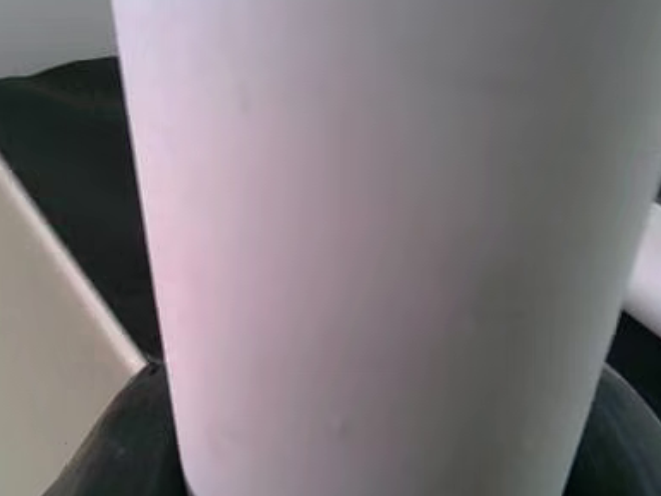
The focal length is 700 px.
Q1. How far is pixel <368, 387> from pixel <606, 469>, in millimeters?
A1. That's roughly 25 millimeters.

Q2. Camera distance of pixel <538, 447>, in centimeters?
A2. Maybe 5.6 centimeters.

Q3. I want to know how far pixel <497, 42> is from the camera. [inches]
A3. 1.9 inches.

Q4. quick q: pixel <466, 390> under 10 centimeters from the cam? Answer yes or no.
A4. Yes

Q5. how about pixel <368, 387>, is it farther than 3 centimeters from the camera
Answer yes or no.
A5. Yes

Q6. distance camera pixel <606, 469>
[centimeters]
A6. Roughly 6.2 centimeters.

